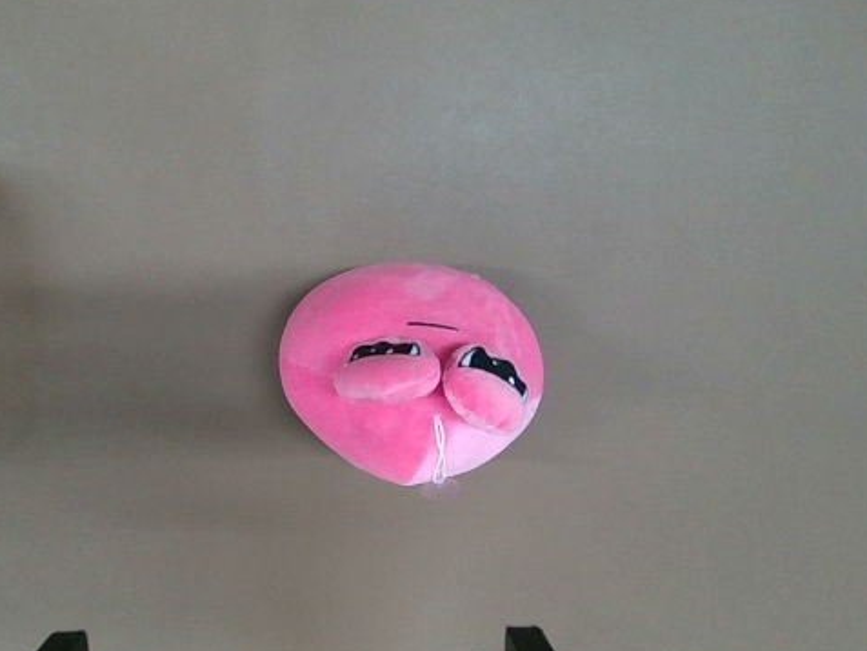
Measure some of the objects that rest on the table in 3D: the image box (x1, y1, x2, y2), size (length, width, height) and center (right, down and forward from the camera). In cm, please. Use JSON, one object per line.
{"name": "pink plush toy", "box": [280, 264, 543, 486], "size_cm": [15.9, 15.2, 18.2], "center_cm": [-1.7, 2.6, 49.0]}

